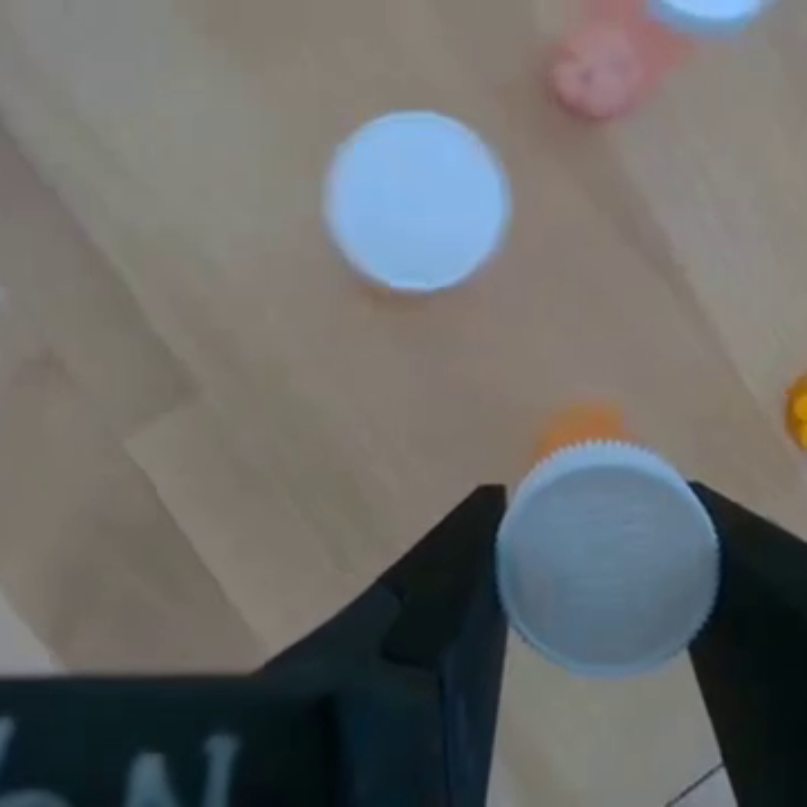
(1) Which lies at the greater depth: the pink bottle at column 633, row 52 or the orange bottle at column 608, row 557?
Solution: pink bottle
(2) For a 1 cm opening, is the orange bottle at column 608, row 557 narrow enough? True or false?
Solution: false
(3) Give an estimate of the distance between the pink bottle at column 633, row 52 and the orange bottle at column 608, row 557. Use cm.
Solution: 12
